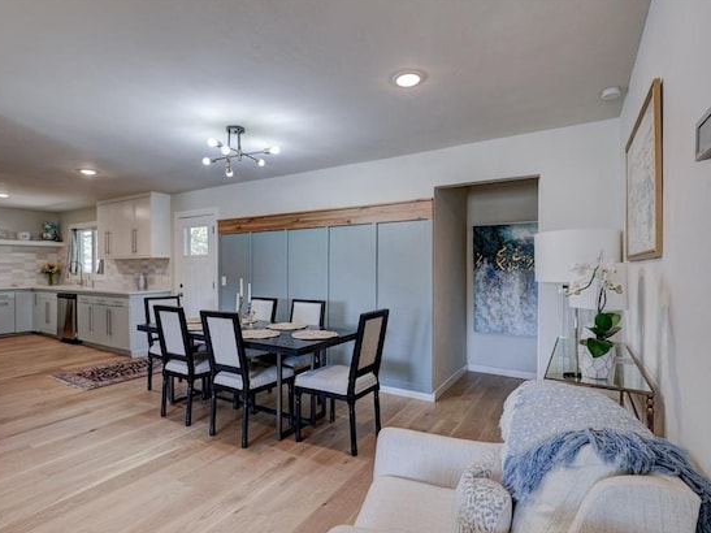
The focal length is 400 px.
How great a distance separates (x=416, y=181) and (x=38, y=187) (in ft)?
16.5

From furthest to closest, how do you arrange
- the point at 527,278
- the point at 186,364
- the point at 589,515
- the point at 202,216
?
the point at 202,216, the point at 527,278, the point at 186,364, the point at 589,515

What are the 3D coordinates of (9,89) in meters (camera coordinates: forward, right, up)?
(2.37, -2.11, 1.08)

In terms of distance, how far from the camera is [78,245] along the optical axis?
24.6 feet

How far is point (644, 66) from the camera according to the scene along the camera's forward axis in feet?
6.56

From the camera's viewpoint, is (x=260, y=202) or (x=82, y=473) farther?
(x=260, y=202)

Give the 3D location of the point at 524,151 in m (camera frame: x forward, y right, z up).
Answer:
(3.41, 1.39, 0.95)

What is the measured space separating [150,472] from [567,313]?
10.3ft

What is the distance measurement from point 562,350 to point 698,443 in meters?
1.33

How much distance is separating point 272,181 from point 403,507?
4160 millimetres

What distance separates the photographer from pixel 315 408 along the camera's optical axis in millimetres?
3293

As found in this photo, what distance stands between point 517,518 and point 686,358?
0.70 meters

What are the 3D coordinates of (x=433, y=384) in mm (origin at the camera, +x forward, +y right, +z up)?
(3851, 732, -1114)

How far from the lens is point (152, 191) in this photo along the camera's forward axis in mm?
5607

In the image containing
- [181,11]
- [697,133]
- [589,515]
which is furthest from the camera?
[181,11]

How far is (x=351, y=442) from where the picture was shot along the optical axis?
8.87 ft

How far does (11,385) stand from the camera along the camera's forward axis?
400 cm

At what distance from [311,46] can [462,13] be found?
28.2 inches

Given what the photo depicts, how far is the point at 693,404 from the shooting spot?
45.9 inches

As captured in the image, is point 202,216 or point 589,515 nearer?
point 589,515

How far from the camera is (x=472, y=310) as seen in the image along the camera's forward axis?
488 centimetres

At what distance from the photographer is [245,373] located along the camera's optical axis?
9.15 ft
